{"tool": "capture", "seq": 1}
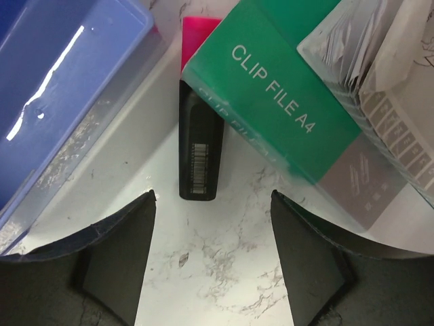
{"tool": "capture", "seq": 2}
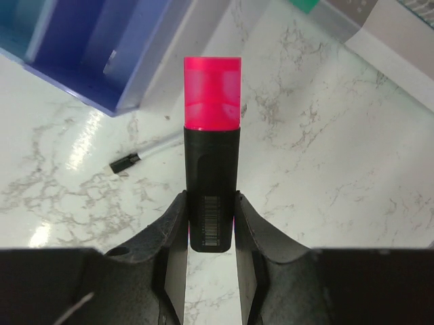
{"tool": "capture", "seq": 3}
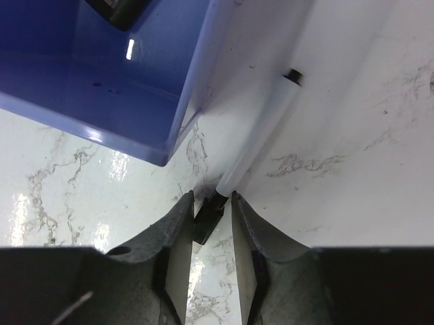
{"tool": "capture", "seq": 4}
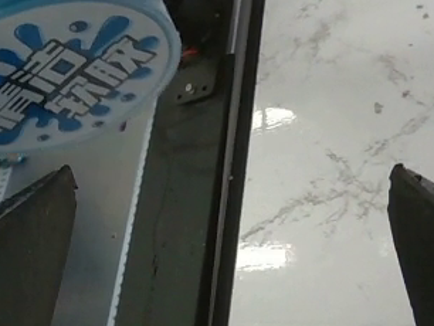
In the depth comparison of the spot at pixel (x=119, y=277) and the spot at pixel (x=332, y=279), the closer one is the spot at pixel (x=332, y=279).
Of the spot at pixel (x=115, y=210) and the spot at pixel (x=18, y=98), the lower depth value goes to the spot at pixel (x=18, y=98).
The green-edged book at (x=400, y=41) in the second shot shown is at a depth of 22.1 centimetres.
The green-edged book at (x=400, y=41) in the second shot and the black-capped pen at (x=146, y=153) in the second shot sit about 25.8 centimetres from each other.
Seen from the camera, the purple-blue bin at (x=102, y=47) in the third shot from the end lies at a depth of 26.1 centimetres.
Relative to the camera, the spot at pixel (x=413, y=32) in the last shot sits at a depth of 44.4 centimetres.
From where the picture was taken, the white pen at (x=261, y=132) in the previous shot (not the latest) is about 13.8 centimetres away.
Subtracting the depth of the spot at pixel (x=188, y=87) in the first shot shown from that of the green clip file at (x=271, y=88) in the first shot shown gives -2.8 centimetres.
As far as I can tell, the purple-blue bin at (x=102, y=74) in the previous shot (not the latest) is 12.1 centimetres from the camera.
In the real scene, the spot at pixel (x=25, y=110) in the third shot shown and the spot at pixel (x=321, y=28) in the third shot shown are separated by 12.0 centimetres, point to point.
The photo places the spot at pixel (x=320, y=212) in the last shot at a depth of 45.2 centimetres.
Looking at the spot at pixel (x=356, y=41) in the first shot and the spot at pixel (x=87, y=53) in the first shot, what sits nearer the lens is the spot at pixel (x=356, y=41) in the first shot.
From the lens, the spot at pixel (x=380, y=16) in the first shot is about 9.5 centimetres away.
